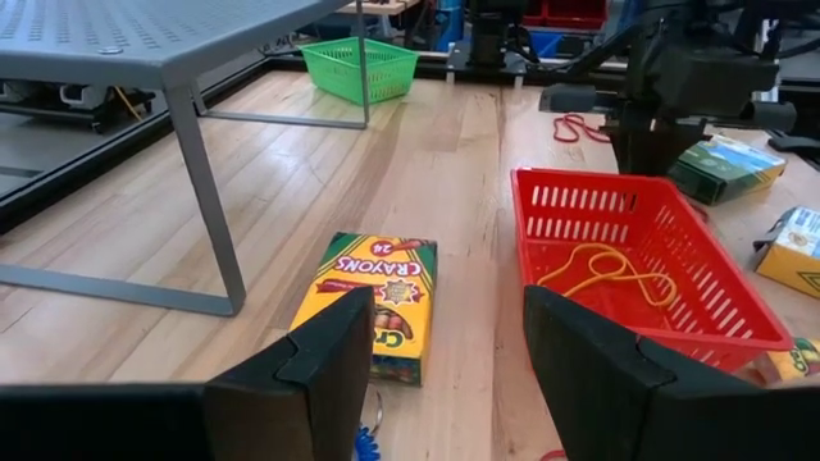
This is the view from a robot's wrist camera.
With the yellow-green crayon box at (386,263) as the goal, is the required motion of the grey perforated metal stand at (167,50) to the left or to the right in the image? right
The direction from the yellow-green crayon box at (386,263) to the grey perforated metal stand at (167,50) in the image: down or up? up
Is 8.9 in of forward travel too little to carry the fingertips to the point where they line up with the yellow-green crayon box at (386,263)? no
